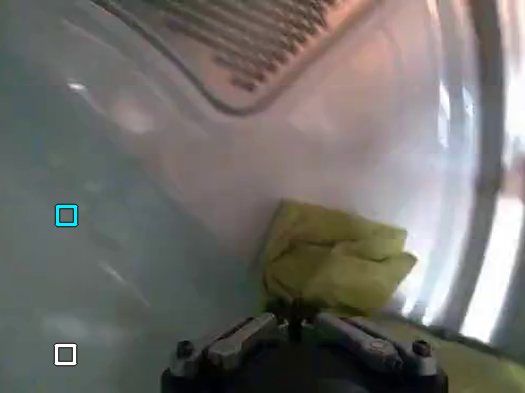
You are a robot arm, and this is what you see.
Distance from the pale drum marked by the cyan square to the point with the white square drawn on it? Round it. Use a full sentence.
The Euclidean distance from the point with the white square drawn on it to the pale drum marked by the cyan square measures 3 in.

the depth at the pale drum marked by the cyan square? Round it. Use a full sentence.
The pale drum marked by the cyan square has a depth from the camera of 7 in.

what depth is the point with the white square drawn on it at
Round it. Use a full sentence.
Relative to the camera, the point with the white square drawn on it sits at a depth of 7 in.

